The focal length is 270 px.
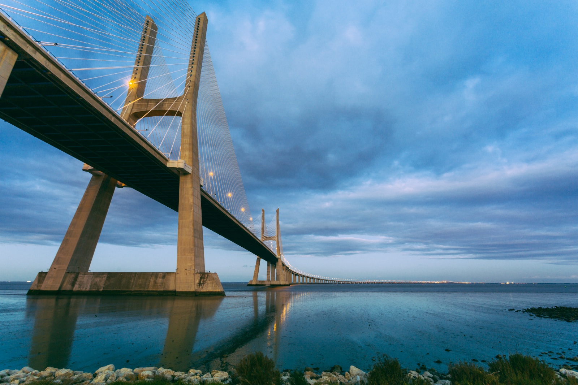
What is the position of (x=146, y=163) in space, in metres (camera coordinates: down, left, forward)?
(-3.35, 16.59, 31.06)

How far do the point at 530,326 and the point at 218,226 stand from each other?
49486mm

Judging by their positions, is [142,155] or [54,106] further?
[142,155]

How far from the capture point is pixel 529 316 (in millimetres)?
24828

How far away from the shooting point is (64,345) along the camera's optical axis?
9.56 meters

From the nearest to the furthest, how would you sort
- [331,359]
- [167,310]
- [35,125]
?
[331,359], [167,310], [35,125]

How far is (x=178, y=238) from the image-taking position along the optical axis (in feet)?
101

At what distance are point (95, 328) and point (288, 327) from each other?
9575 millimetres

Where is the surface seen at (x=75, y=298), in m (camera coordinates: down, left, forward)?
(11.02, 22.25, 27.77)

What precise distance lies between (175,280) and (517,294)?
298 feet

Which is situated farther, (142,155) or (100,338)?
(142,155)

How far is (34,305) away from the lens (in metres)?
21.6

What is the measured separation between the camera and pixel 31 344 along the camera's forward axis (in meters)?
9.59

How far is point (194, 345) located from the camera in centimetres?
1012

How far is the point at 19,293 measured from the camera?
4438cm

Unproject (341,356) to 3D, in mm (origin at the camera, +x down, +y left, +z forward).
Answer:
(6061, -1927, 9828)

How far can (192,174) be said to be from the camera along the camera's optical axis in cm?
3266

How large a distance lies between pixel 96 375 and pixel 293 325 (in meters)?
11.2

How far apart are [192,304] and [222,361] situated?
1697cm

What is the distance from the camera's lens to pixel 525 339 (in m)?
14.4

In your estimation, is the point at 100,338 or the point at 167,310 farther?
the point at 167,310

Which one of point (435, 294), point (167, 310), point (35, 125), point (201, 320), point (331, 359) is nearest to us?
point (331, 359)

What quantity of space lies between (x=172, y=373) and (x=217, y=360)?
192 cm
